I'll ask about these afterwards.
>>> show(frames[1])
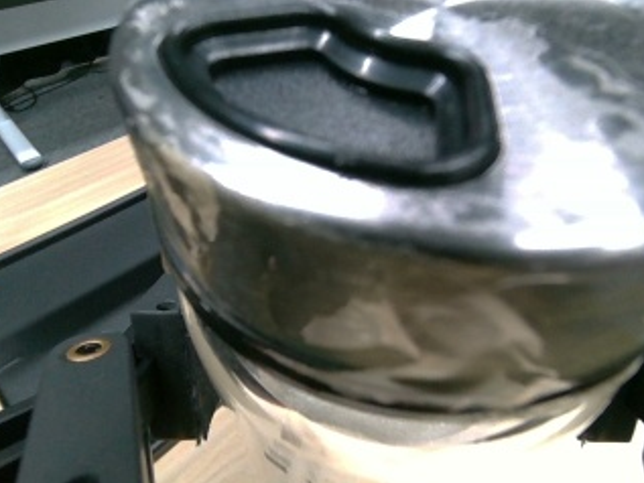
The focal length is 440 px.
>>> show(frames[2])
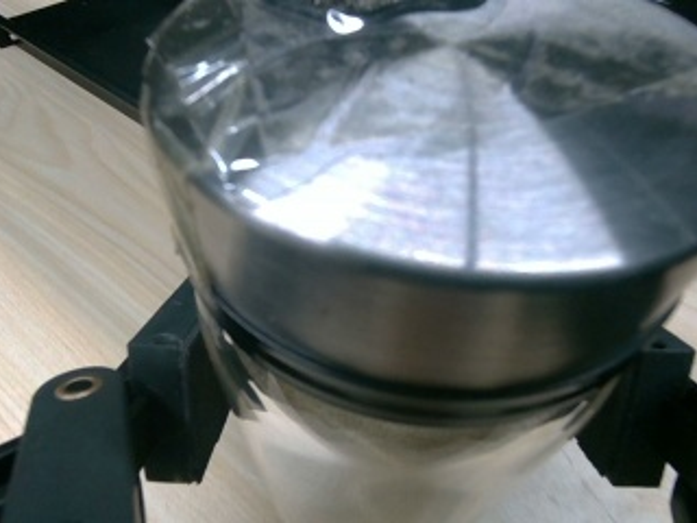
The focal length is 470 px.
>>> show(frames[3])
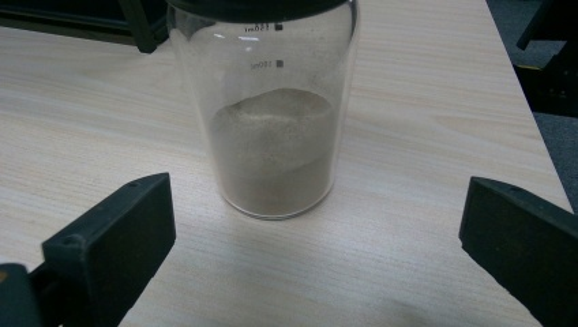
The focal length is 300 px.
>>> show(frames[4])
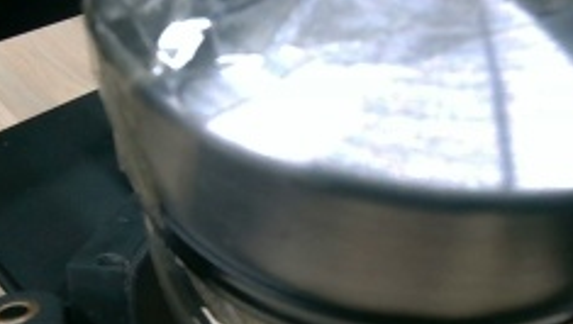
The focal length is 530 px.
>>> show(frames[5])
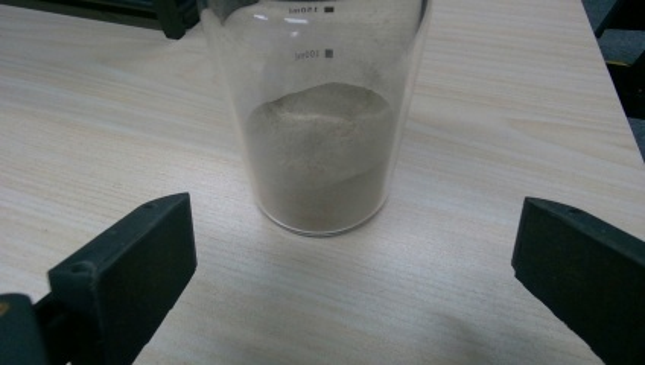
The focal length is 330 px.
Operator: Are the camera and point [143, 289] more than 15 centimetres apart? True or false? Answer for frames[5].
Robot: false
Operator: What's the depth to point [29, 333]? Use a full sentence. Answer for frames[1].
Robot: Point [29, 333] lies at roughly 27.0 centimetres from the camera.
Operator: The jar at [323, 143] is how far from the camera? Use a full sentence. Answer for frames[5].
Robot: The camera sees the jar at [323, 143] at a depth of 9.5 centimetres.
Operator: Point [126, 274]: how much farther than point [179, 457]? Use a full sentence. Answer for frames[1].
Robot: Point [126, 274] is more remote from the camera than point [179, 457] by 8.8 centimetres.
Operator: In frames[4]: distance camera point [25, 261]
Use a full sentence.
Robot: The picture puts point [25, 261] at a depth of 31.8 centimetres.
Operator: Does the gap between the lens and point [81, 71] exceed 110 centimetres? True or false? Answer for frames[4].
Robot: false
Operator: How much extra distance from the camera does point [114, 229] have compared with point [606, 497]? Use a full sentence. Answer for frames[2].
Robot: Taking point [606, 497] as the reference, point [114, 229] is farther away by 6.7 centimetres.
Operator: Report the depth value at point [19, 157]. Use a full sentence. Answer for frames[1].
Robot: Relative to the camera, point [19, 157] sits at a depth of 147.7 centimetres.
